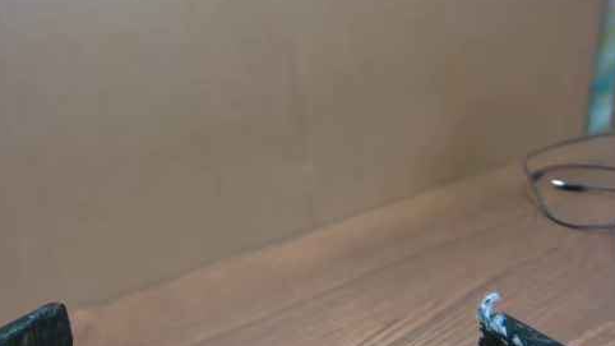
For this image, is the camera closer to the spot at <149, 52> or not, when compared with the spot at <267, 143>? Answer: yep
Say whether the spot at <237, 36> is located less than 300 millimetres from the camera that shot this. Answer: nope
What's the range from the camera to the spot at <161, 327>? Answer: about 514 millimetres
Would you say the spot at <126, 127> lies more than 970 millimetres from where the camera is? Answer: nope
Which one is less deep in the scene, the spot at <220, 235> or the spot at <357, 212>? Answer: the spot at <220, 235>
